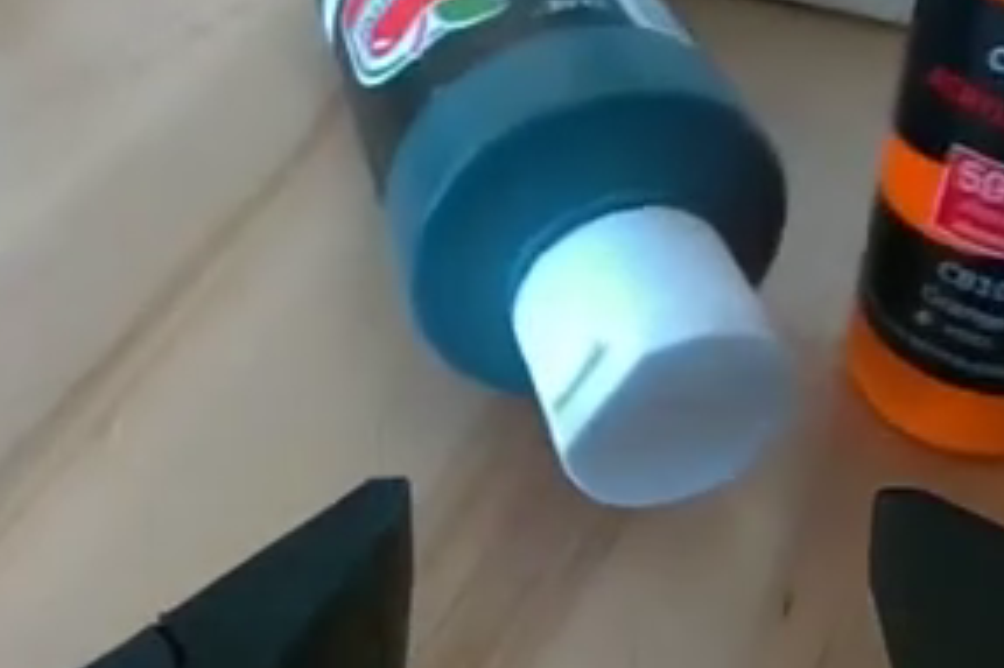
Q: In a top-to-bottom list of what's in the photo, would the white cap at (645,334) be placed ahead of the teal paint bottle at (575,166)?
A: no
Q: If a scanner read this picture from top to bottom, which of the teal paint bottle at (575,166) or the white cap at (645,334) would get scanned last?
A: the white cap
